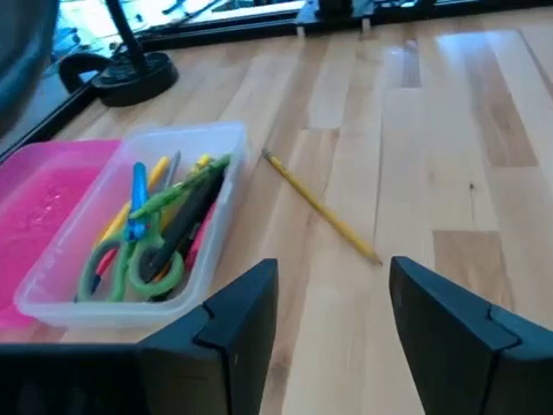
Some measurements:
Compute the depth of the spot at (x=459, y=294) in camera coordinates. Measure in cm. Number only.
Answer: 7.7
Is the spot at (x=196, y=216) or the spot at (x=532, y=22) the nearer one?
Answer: spot at (x=196, y=216)
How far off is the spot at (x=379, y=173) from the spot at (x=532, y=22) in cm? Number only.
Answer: 39.3
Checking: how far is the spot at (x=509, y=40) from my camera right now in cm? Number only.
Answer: 47.6
